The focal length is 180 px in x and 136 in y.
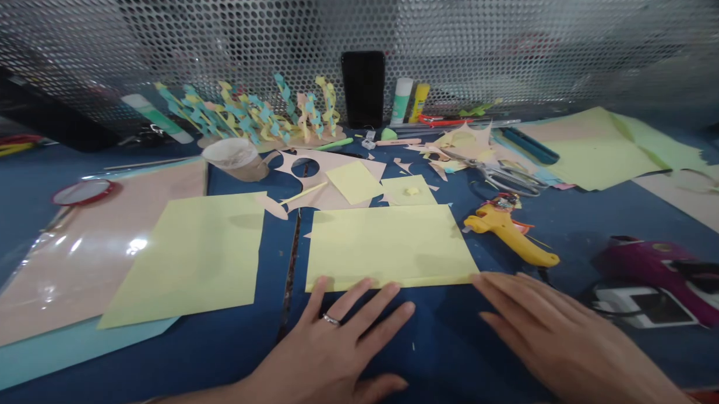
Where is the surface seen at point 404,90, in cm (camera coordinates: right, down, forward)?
(8.7, -28.5, 34.5)

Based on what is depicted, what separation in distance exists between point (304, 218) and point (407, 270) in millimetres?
171

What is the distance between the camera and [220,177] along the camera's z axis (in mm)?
350

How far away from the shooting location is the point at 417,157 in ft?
1.156

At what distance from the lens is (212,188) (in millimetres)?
332

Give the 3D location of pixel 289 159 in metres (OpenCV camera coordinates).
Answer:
(-0.117, -0.094, 0.312)

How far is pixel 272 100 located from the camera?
1.201 ft

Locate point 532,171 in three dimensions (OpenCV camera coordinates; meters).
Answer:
(0.308, -0.072, 0.312)

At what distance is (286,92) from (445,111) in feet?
1.157

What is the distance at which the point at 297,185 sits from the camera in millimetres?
323

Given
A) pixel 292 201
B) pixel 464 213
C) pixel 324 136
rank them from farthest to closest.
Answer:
pixel 324 136
pixel 292 201
pixel 464 213

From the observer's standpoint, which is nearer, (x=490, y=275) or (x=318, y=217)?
(x=490, y=275)

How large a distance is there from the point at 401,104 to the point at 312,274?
0.436 metres

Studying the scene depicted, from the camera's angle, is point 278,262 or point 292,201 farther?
point 292,201

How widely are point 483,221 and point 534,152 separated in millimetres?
249

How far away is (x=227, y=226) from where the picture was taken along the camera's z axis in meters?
0.281

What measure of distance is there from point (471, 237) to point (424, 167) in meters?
0.178

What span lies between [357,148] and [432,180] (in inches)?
6.82

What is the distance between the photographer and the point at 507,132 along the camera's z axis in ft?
1.222

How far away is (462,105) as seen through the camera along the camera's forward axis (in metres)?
0.415

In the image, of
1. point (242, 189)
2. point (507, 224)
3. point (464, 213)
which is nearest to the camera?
point (507, 224)

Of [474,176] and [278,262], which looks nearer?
[278,262]

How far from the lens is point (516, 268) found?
0.729 feet
